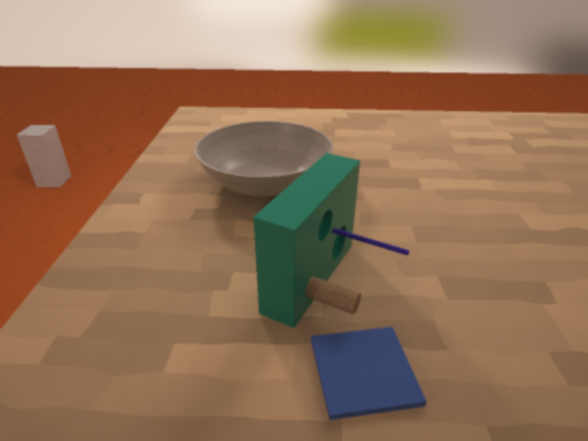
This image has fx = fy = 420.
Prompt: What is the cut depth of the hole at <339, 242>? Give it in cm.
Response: about 0.7 cm

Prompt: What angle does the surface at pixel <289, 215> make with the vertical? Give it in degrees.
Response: about 90°

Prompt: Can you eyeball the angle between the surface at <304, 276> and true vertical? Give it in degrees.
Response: about 2°

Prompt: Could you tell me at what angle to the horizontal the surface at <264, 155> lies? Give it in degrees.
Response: about 36°

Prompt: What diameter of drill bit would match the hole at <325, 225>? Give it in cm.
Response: about 2.8 cm

